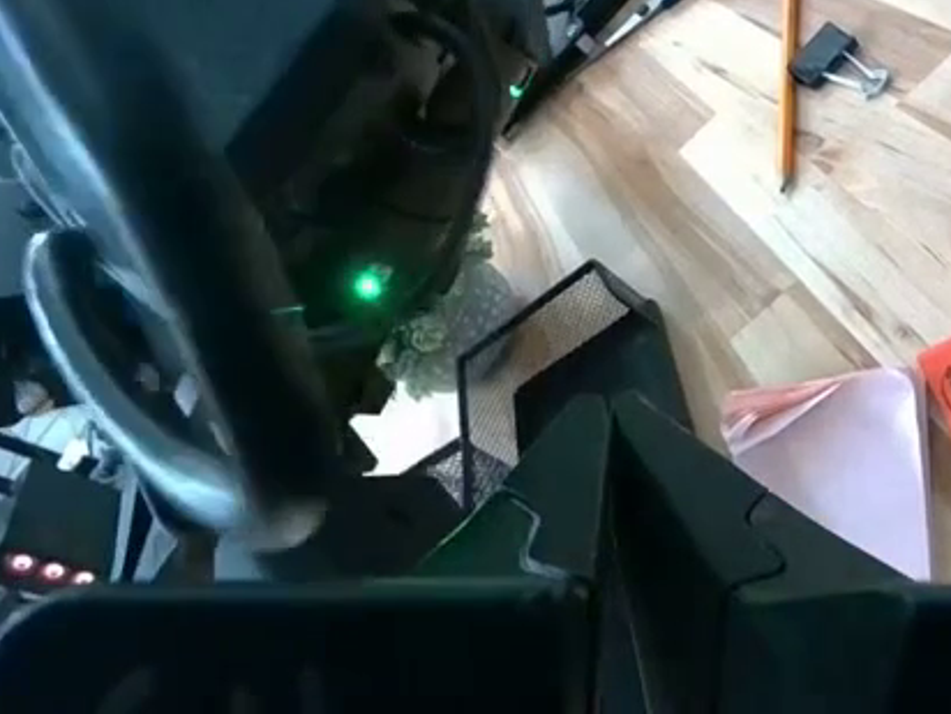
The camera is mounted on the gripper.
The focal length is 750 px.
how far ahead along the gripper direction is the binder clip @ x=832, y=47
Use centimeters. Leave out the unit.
32.9
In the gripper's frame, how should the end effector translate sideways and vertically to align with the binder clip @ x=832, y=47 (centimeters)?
right: 14.0; up: 4.9
